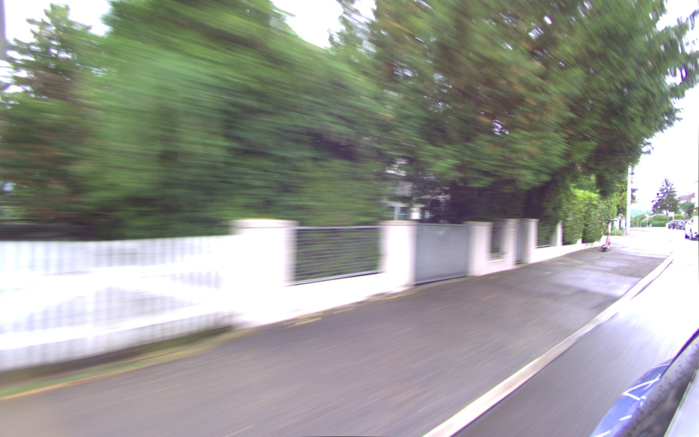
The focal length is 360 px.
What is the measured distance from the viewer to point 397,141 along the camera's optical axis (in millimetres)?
6070

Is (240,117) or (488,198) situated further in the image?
(488,198)

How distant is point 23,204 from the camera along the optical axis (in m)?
7.61

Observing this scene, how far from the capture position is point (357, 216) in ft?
18.4

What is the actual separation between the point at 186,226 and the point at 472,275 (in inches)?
233

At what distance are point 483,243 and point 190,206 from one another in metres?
6.18

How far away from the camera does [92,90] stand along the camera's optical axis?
3.09 metres

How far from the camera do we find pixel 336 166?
5.12 metres

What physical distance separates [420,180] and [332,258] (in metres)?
2.46

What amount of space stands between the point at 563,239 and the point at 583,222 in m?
1.68

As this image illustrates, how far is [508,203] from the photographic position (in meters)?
8.97

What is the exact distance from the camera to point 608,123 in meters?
6.45

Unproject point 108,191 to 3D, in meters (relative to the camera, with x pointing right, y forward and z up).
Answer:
(-3.47, 5.30, 0.32)

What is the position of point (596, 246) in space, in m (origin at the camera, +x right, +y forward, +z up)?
(10.61, 15.23, -1.30)

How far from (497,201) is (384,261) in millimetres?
4068

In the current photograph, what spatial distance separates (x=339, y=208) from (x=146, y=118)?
2742 millimetres

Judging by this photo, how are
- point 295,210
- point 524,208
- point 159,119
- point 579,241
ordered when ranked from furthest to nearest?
point 579,241, point 524,208, point 295,210, point 159,119

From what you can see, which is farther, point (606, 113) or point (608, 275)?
point (608, 275)

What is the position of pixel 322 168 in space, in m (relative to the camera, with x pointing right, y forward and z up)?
(-0.31, 4.95, 0.60)

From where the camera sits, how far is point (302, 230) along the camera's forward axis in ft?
16.3

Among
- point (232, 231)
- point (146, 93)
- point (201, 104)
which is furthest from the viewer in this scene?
point (232, 231)

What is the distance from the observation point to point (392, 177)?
6.18 m

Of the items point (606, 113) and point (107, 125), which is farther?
point (606, 113)
